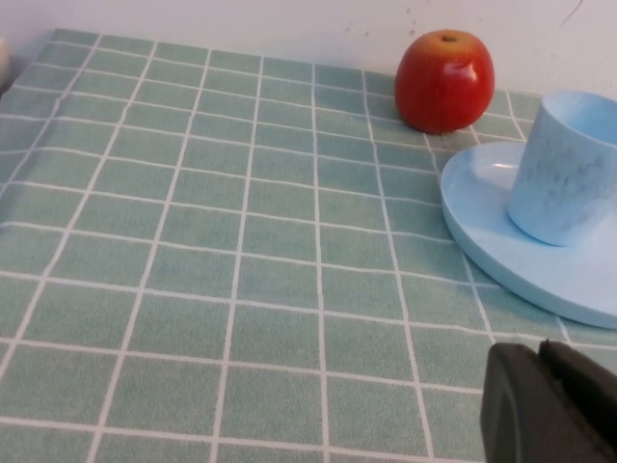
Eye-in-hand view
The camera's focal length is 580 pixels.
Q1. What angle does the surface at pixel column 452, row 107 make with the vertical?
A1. 2°

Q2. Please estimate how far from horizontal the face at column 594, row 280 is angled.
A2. 1°

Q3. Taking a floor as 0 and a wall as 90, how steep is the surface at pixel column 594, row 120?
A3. 89°

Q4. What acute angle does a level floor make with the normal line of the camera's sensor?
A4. 38°

